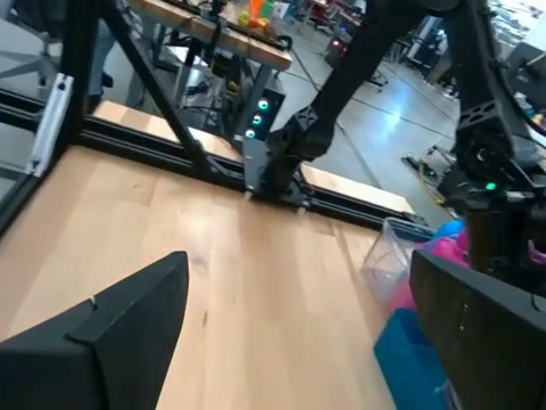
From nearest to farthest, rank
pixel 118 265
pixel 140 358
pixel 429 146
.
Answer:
pixel 140 358
pixel 118 265
pixel 429 146

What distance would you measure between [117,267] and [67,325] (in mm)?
403

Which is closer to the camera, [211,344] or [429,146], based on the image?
[211,344]

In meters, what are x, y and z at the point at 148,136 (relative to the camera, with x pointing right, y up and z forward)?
(-0.220, 0.122, 0.650)

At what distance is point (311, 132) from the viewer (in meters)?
0.617

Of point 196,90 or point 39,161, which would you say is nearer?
point 39,161

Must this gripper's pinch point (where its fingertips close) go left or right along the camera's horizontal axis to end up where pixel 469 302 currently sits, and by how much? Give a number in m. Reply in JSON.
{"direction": "right", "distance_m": 0.034}

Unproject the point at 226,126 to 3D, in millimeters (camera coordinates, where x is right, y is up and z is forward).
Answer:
(-271, 457, 2168)

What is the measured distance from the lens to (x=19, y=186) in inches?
18.31

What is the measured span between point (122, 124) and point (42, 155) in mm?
193

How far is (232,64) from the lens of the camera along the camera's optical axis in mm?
2799

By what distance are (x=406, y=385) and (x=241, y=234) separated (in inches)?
11.85

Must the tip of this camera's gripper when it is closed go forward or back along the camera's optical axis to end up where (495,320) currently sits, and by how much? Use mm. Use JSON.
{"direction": "back", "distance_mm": 36}

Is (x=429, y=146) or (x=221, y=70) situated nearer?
(x=221, y=70)

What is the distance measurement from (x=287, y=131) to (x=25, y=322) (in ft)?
1.517

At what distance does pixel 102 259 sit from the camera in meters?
0.435

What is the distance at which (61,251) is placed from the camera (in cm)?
42.1

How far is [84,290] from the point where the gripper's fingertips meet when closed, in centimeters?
36.1

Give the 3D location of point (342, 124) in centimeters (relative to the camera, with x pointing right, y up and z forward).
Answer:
(77.8, 89.5, 413.2)

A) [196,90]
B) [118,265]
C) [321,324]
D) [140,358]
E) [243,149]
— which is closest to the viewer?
[140,358]

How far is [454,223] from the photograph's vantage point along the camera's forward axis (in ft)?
1.852

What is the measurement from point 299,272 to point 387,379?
18.4cm

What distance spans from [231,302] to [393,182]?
3137 mm

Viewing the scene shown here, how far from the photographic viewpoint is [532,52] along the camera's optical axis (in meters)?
3.596

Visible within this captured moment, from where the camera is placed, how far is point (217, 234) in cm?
55.5

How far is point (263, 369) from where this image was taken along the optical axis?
40.7cm

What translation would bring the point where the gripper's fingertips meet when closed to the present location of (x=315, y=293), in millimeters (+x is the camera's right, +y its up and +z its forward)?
(53, -110, 430)
